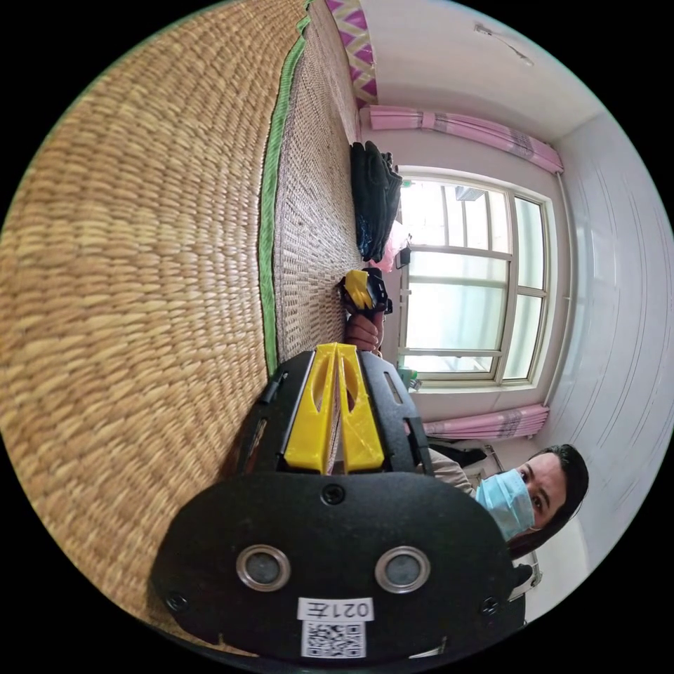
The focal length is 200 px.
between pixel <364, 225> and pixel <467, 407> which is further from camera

Pixel <467, 407> is the farther one.

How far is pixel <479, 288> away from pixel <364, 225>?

It comes to 2.26 m.

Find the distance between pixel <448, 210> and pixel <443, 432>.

roughly 3.20 m

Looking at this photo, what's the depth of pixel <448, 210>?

Around 2.09 m.

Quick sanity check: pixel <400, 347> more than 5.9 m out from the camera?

no

